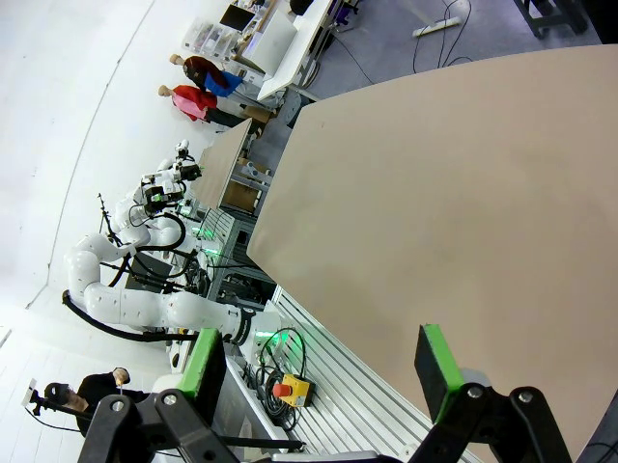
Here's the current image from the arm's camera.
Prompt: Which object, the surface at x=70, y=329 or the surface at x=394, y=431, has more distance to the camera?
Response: surface at x=70, y=329

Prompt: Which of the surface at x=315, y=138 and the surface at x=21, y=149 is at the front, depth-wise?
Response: surface at x=315, y=138

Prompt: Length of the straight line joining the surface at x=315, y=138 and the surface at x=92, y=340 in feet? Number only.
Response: 12.8

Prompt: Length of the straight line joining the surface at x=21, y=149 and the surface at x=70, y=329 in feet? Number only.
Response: 9.5

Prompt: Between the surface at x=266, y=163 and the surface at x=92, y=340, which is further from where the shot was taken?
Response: surface at x=266, y=163

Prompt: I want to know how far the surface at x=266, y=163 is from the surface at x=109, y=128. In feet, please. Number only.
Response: 8.5

